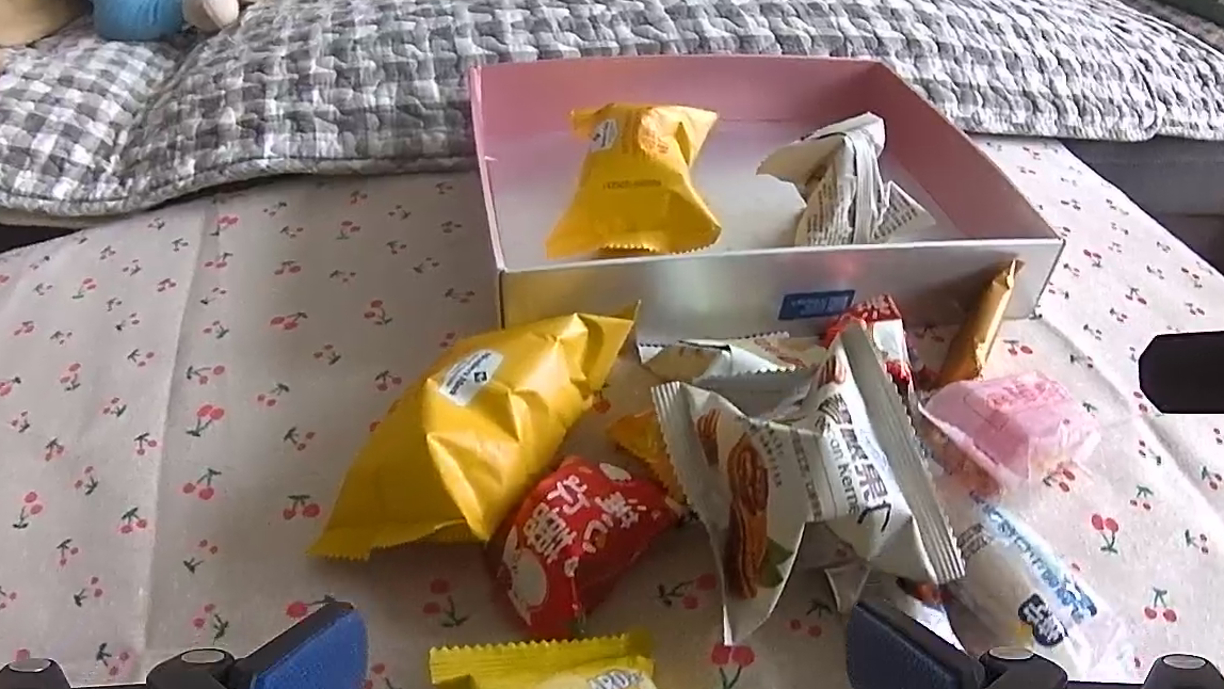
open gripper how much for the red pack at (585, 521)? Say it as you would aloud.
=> Three centimetres.
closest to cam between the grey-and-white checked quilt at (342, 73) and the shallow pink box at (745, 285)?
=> The shallow pink box.
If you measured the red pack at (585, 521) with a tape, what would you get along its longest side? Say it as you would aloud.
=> Five centimetres.
